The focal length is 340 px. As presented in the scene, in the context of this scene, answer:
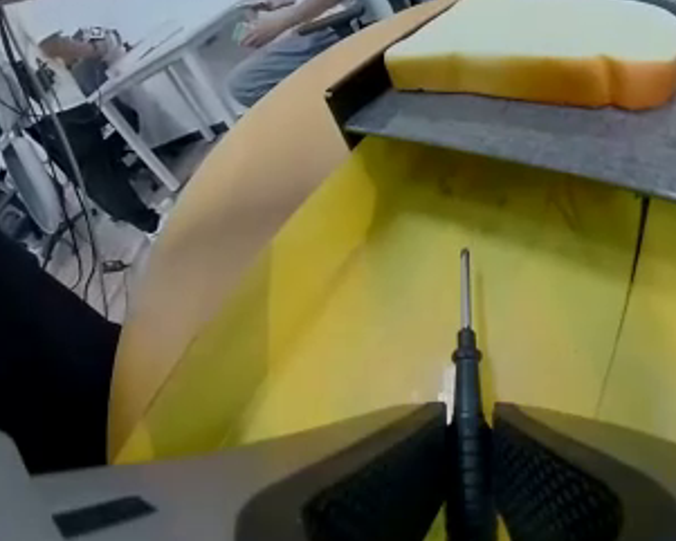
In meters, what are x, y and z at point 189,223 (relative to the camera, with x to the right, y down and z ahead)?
(-0.129, -0.038, 0.305)

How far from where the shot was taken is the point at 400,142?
0.591 ft

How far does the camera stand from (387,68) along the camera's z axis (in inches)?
5.98

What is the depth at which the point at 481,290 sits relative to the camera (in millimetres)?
142

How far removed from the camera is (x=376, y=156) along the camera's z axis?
173mm

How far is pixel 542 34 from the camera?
109 millimetres

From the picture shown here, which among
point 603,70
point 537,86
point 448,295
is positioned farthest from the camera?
point 448,295

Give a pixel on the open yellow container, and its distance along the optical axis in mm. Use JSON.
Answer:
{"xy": [544, 270], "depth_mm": 131}

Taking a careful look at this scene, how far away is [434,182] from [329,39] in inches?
48.45

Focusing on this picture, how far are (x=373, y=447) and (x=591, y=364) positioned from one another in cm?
9.0

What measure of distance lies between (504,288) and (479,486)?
8.2cm

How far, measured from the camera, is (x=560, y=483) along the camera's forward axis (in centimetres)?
5.8

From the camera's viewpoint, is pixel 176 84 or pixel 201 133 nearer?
pixel 176 84

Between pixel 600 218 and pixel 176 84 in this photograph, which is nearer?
pixel 600 218

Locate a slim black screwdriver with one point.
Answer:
(466, 425)

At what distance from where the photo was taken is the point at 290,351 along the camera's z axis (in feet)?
0.576

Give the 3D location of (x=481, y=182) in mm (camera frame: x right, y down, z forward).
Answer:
(77, -49, 172)

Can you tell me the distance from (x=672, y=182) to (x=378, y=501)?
12.5 centimetres

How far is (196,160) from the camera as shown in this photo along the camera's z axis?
7.782 ft
